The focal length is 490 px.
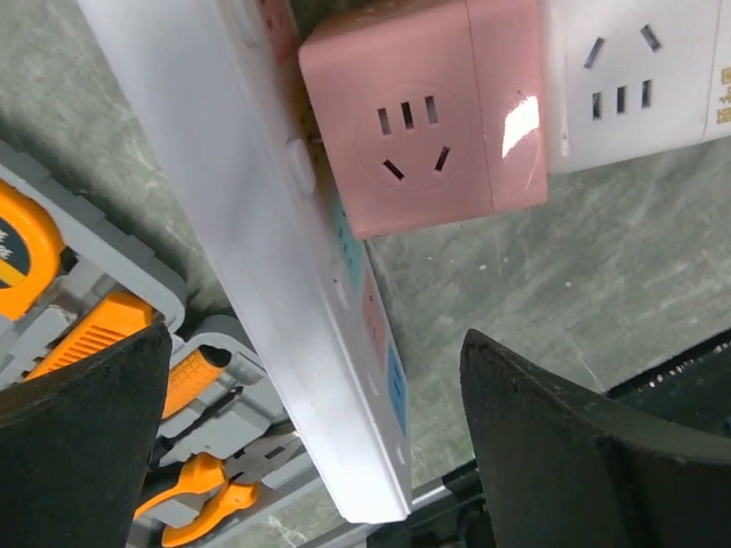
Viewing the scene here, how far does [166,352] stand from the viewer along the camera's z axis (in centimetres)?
13.9

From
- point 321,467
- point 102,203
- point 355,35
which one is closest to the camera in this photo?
point 355,35

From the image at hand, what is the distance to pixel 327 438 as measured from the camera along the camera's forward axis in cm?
17.4

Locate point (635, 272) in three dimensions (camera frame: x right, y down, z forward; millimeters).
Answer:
(129, -1, 242)

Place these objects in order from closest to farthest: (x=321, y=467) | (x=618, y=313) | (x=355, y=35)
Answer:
(x=355, y=35), (x=321, y=467), (x=618, y=313)

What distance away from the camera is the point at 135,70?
0.352 ft

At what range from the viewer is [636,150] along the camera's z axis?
14.7cm

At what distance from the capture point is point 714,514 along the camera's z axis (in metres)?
0.054

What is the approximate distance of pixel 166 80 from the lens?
0.356 ft

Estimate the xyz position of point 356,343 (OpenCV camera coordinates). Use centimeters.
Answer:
(-0.3, 2.3, 16.6)

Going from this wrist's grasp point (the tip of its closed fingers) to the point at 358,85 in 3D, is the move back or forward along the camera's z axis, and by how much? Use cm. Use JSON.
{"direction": "back", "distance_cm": 2.1}

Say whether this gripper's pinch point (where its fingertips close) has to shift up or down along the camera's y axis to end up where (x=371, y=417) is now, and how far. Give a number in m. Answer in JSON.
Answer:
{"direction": "down", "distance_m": 0.031}

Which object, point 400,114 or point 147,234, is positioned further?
point 147,234

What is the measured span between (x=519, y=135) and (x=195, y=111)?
8.4cm

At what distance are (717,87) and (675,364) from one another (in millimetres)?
187

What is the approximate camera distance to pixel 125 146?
19.6 centimetres

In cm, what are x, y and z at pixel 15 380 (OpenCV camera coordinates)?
(-18.0, 5.5, 24.1)

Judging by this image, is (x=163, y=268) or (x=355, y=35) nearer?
(x=355, y=35)

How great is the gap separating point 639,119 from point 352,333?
0.341 ft

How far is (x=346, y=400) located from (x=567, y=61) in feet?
0.390

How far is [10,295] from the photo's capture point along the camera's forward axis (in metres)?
0.202

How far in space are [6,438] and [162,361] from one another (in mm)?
66

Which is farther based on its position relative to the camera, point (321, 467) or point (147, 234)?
point (147, 234)

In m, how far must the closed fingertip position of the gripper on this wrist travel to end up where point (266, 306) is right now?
0.017

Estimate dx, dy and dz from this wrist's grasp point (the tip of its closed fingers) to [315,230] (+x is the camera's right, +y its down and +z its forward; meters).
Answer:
(0.001, -0.031, -0.009)

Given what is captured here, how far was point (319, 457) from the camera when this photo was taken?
0.594 ft
